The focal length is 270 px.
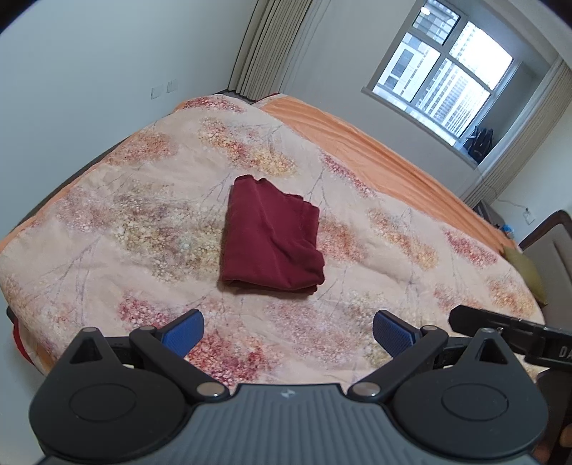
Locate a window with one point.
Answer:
(447,68)

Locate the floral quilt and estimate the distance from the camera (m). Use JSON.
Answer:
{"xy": [143, 229], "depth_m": 0.458}

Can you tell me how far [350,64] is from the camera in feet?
6.785

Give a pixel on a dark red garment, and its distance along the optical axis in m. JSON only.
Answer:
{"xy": [272, 236], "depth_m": 0.537}

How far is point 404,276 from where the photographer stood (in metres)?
0.660

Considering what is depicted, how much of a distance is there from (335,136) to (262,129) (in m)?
0.682

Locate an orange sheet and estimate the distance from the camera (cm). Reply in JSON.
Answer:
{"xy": [375, 157], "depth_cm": 132.6}

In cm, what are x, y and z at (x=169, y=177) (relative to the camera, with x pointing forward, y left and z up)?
(54.7, 27.2, 15.9)

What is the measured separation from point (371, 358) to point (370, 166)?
997 mm

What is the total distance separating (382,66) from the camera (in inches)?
78.66

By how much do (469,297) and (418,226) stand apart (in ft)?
0.997

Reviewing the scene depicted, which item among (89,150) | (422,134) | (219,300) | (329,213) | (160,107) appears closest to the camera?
(219,300)

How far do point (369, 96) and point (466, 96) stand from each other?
1345 millimetres

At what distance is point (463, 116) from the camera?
242.6 cm

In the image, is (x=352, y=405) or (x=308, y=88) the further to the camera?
(x=308, y=88)

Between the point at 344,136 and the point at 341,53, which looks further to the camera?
the point at 341,53

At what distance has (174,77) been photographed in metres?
1.548

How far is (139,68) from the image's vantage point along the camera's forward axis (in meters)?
1.164

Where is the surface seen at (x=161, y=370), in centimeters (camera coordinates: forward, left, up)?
(6.8, 3.9, -3.7)

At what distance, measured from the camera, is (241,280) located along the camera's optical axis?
1.522 ft

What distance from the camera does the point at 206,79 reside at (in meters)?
1.980
